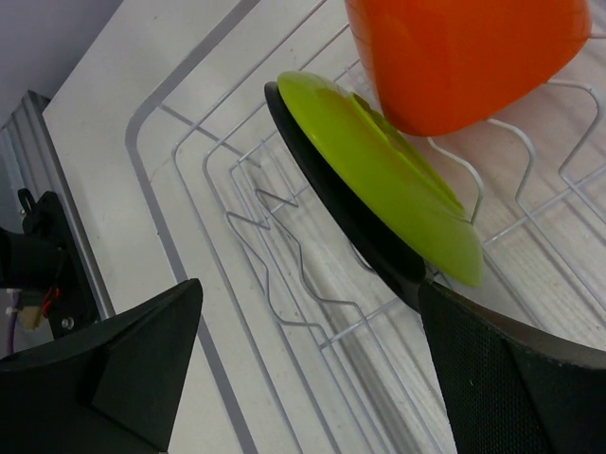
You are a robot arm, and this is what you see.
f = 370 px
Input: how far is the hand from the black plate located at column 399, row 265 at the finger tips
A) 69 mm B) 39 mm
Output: B
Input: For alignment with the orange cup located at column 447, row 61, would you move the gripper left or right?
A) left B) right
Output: B
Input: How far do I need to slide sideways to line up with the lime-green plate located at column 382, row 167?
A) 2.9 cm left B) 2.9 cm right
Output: B
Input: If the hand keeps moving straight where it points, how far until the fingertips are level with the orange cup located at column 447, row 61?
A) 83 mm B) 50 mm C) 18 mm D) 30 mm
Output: A
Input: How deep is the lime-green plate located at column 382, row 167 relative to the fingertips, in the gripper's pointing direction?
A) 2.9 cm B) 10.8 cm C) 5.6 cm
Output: A
